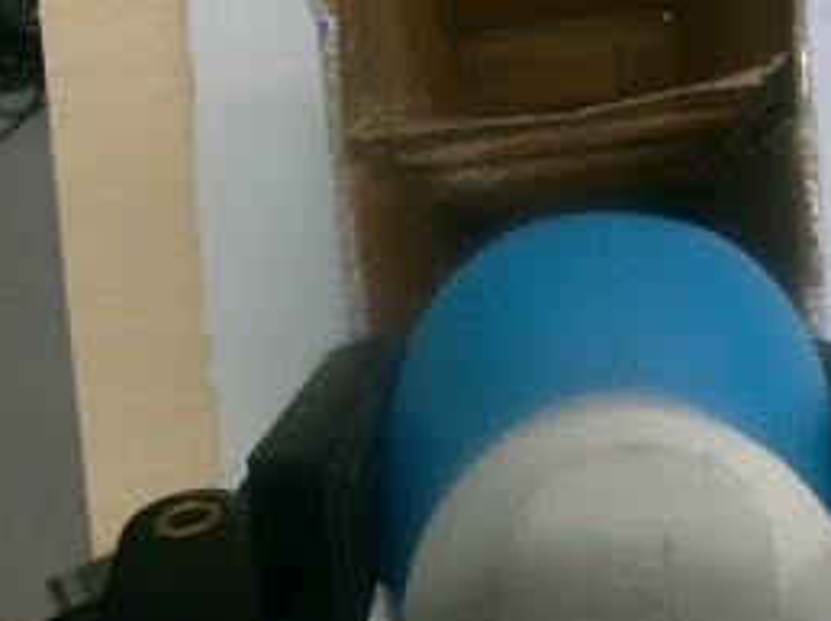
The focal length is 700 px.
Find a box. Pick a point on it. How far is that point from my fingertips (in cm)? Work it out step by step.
Where the fingertips would meet: at (581, 381), depth ≈ 11.4 cm
Box: at (562, 82), depth ≈ 31.6 cm
Ahead = object depth − fingertip depth = 31.6 − 11.4 = 20.2 cm
Right of the fingertips ≈ 0.8 cm
Down from the fingertips ≈ -12.2 cm
Total distance = √(ahead² + right² + down²) = √(20.2² + 0.8² + (-12.2)²) = 23.6 cm
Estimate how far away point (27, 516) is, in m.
1.08
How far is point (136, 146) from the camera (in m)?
0.36
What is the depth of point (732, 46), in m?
0.20
